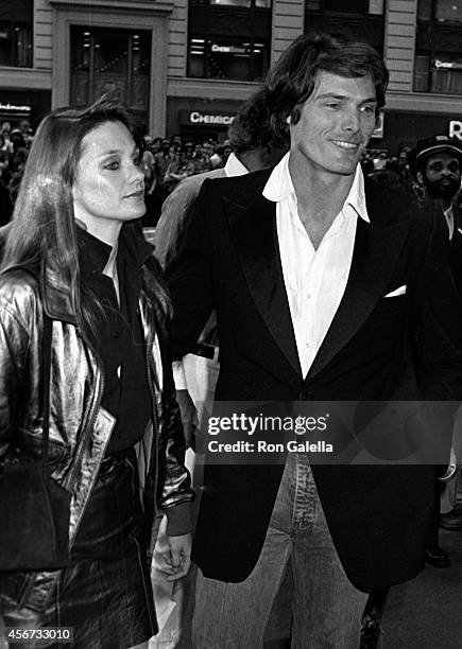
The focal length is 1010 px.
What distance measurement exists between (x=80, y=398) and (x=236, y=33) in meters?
28.5

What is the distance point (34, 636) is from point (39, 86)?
2780 centimetres

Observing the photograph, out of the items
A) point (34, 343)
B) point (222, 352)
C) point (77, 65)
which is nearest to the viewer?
point (34, 343)

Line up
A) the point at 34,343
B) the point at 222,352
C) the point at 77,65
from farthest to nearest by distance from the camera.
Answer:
1. the point at 77,65
2. the point at 222,352
3. the point at 34,343

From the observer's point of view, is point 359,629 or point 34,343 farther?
point 359,629

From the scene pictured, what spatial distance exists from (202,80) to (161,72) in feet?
4.30

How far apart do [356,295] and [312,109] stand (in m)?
0.51

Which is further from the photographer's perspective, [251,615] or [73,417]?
[251,615]

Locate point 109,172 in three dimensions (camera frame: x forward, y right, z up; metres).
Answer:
(2.27, -0.27, 0.34)

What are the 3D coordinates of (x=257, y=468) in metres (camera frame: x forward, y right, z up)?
(2.54, 0.07, -0.36)

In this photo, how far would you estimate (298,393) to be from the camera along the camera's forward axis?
8.11 ft

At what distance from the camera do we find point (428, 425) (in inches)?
102

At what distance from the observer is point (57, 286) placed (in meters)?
2.14

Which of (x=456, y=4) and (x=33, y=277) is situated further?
(x=456, y=4)

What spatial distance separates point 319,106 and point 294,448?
0.88m

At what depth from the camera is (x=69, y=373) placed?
7.05 ft

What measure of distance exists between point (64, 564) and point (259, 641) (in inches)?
29.7

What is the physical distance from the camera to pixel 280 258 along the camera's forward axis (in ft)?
8.32

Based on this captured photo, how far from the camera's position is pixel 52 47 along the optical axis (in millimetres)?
28516

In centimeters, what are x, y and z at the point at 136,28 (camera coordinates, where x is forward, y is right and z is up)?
(2869, -269, 845)

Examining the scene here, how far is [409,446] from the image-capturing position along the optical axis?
2.58 meters

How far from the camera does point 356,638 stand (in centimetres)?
263

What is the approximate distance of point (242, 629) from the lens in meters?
2.60
